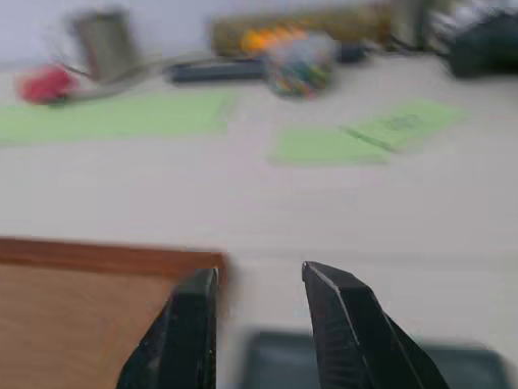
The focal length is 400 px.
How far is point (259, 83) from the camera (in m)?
0.417
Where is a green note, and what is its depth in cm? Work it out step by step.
Position in the image: (301, 144)
Opposite edges: (276, 145), (383, 148)
Span in pixels = √((383 − 276)² + (148 − 145)²) = 107 px
Actual span ≈ 7.6 cm
Distance from the camera = focal length × actual span ÷ span in pixels = 400 × 7.6 ÷ 107 = 28.4 cm
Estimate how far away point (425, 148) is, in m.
0.273
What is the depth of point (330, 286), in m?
0.080
